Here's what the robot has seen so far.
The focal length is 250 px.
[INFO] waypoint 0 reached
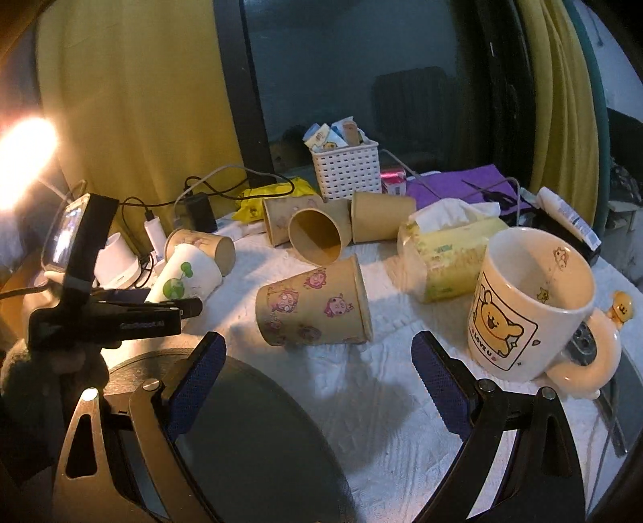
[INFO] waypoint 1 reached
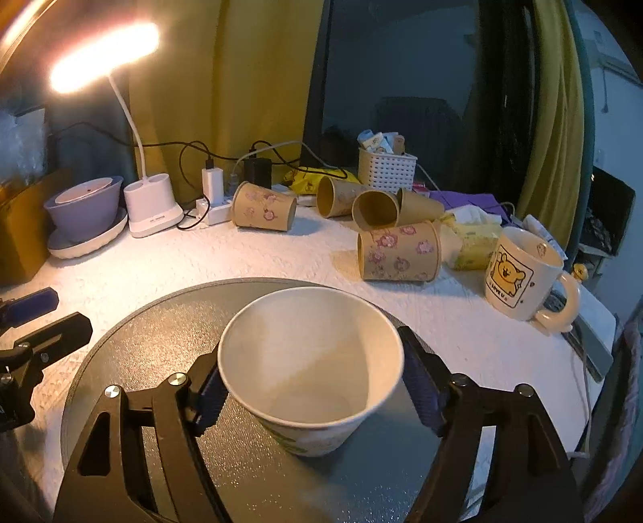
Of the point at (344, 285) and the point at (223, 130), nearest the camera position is the point at (344, 285).
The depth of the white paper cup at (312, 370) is 13 centimetres.
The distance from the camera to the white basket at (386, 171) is 43 centimetres.
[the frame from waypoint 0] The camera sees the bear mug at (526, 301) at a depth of 10 centimetres.
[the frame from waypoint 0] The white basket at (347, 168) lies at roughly 35 centimetres from the camera.
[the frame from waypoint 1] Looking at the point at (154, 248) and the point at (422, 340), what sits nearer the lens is the point at (422, 340).
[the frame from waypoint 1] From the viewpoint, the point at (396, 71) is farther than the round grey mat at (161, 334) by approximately 38 centimetres.
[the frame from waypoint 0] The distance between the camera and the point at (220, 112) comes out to 32 centimetres.
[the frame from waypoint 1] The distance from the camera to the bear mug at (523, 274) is 20 centimetres.
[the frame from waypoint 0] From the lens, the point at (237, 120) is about 38 centimetres away.
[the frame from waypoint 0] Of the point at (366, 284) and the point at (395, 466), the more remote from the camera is the point at (366, 284).
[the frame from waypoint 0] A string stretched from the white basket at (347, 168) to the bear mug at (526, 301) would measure 30 centimetres.
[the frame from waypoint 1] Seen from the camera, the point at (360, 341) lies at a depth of 12 centimetres.
